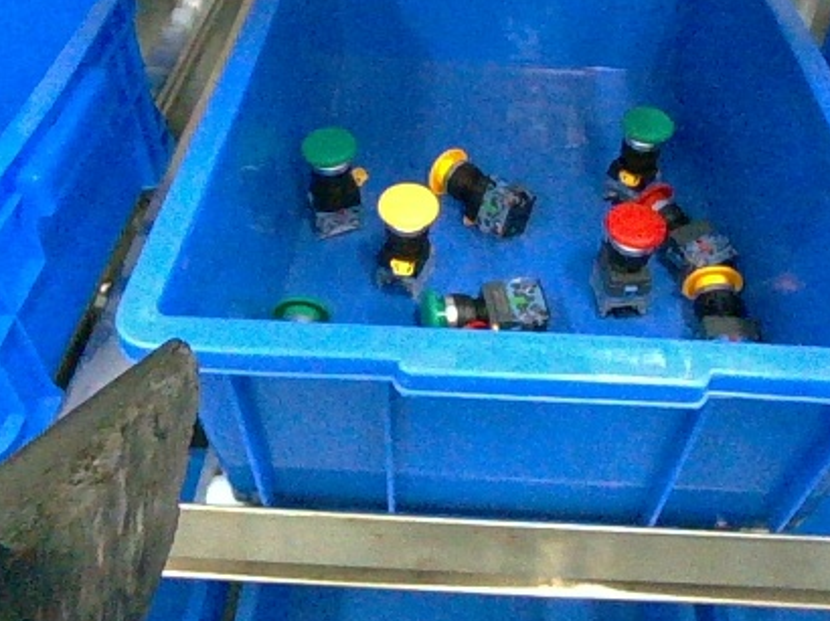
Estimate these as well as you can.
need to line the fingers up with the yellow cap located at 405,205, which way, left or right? Left.
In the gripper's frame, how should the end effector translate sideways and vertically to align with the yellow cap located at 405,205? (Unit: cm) 3.6 cm left; 20.8 cm down.
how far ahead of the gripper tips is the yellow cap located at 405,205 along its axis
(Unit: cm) 39.3 cm.
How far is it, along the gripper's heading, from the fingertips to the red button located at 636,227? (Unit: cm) 36.9 cm.
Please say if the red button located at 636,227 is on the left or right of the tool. Right.
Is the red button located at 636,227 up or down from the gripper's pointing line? Down.
